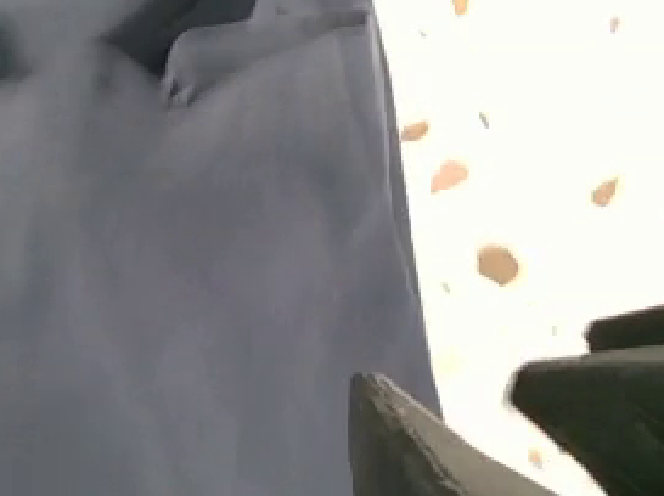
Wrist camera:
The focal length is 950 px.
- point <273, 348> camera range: 11.9 inches
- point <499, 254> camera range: 14.0 inches
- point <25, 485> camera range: 10.1 inches
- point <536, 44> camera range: 14.6 inches
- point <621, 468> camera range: 9.8 inches
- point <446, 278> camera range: 13.4 inches
